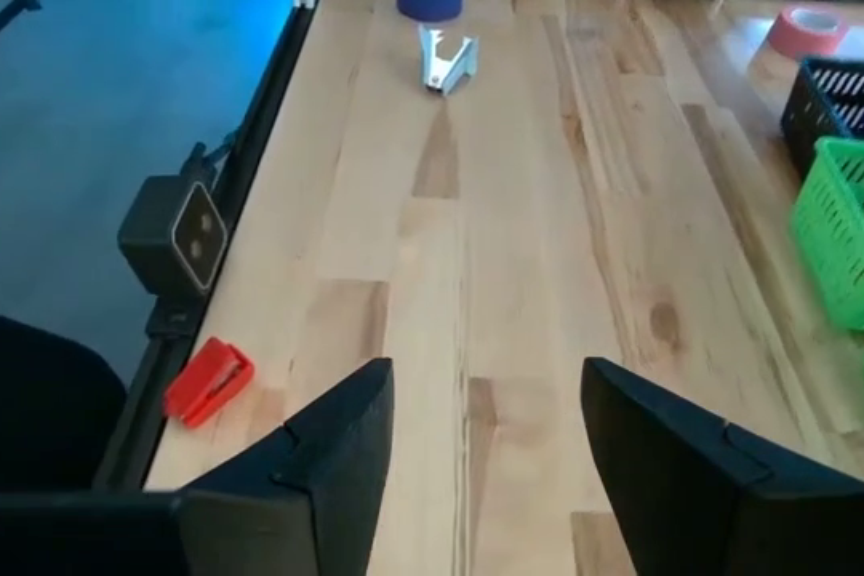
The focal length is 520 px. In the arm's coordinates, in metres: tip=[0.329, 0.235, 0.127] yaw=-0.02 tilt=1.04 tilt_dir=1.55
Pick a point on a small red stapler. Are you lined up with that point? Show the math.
Small red stapler: at (212, 381)
Where the gripper would land if lowered vertically: (469, 539)
Gap right in the picture ≈ -0.115 m
Gap up in the picture ≈ 0.058 m
Picture right, in the arm's axes = (cos(yaw), sin(yaw)) = (cos(-0.02), sin(-0.02)) = (1.000, -0.020)
Picture up, in the arm's axes = (-sin(yaw), cos(yaw)) = (0.020, 1.000)
Move = gap right × picture right + gap up × picture up = -0.115 × (1.000, -0.020) + 0.058 × (0.020, 1.000) = (-0.114, 0.060) m
Target = tip + move = (0.329, 0.235) + (-0.114, 0.060) = (0.215, 0.295) m
Length of the move = √((-0.114)² + 0.060²) = 0.129 m
Lined up (within 0.02 m)? 0.129 ≥ 0.02, so no
